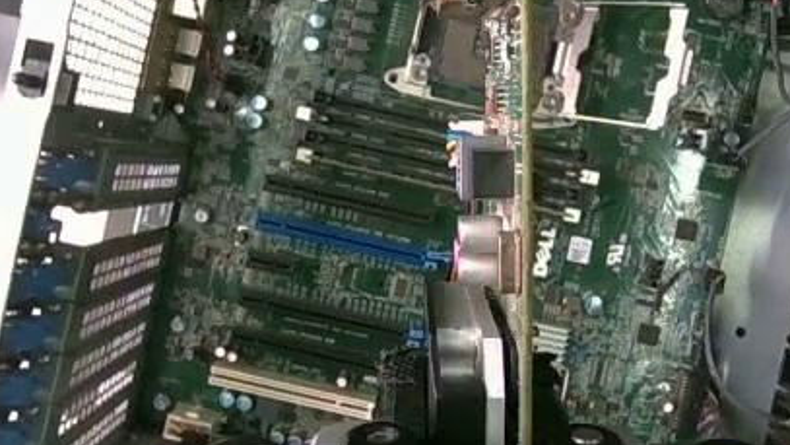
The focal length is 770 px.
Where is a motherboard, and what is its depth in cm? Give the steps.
Location: (323, 86)
Edges: (176, 122), (729, 216)
Size in the image = √((729 − 176)² + (216 − 122)²) = 561 px
Real size ≈ 29.6 cm
Distance = focal length × real size ÷ size in the image = 770 × 29.6 ÷ 561 = 40.6 cm
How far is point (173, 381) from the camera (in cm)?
40.1
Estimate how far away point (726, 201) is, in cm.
40.4
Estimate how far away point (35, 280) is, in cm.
28.4
